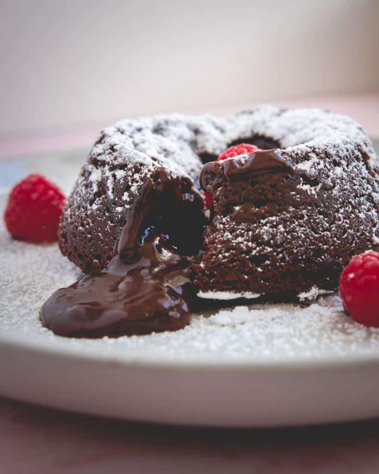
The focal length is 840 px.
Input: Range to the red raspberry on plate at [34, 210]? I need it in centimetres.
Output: 25.8
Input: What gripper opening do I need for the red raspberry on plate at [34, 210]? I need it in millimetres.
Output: 21
